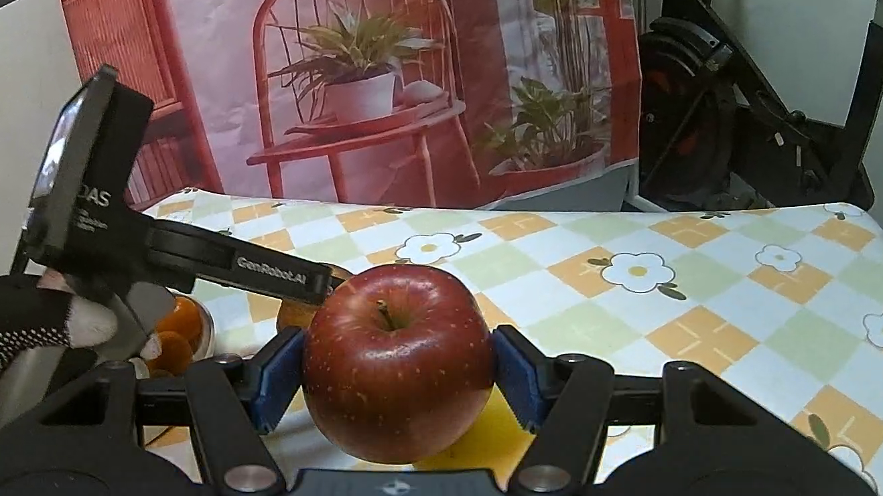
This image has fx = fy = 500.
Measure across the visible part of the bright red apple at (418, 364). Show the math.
Physical size ≈ 4.8 cm
Endpoints: (303, 364), (494, 364)
Apparent size = 494 - 303 = 191 px
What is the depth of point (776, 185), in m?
0.913
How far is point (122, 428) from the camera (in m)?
0.063
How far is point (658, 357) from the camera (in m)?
0.258
